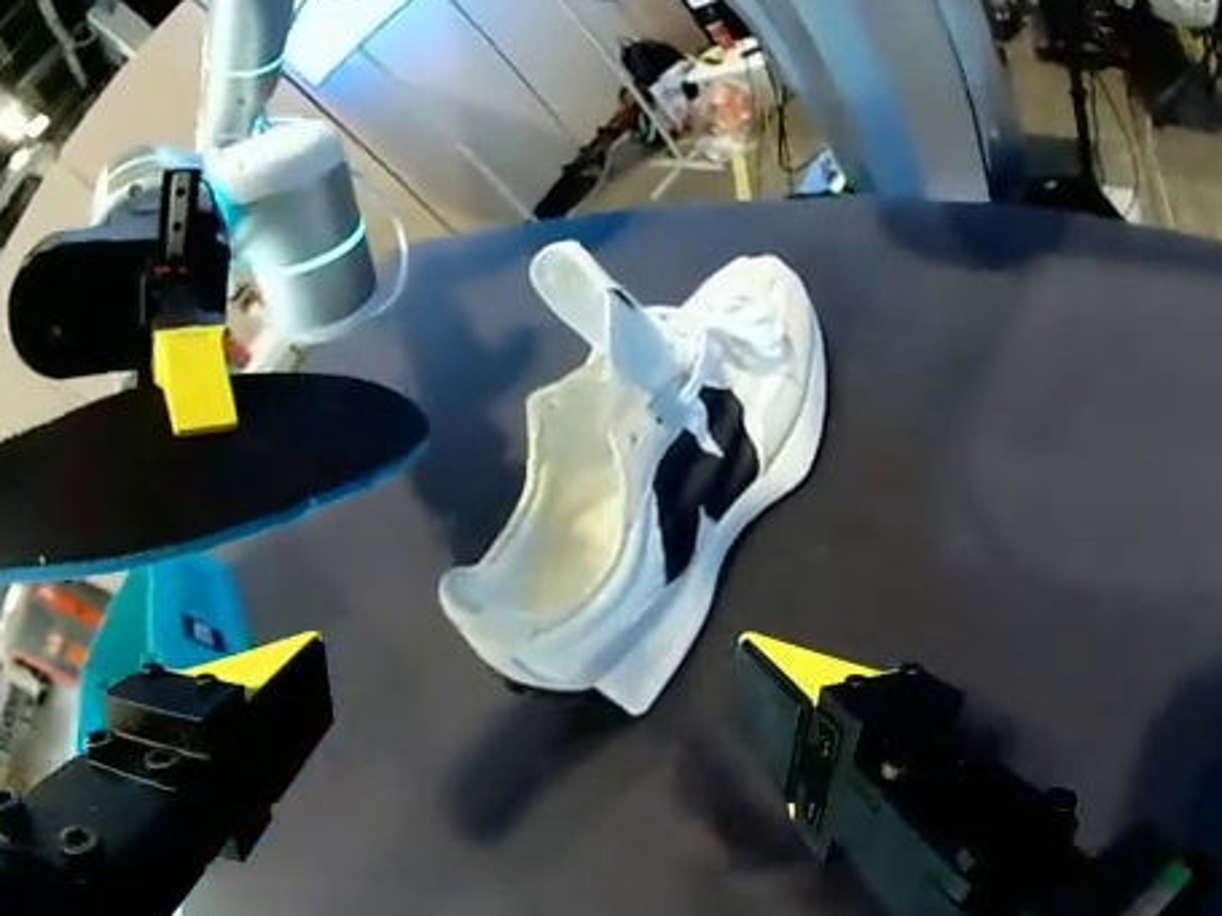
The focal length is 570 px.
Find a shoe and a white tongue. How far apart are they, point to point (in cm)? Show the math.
Shoe: pixel (688, 417), depth ≈ 26.2 cm
White tongue: pixel (581, 307), depth ≈ 26.4 cm
Difference across the image ≈ 7.3 cm
Depth difference = 26.4 - 26.2 = 0.2 cm
Total distance = √(difference across the image² + depth difference²) = √(7.3² + 0.2²) = 7.3 cm
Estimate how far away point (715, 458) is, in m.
0.266
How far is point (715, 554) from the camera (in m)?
0.281
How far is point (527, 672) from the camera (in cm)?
24.7
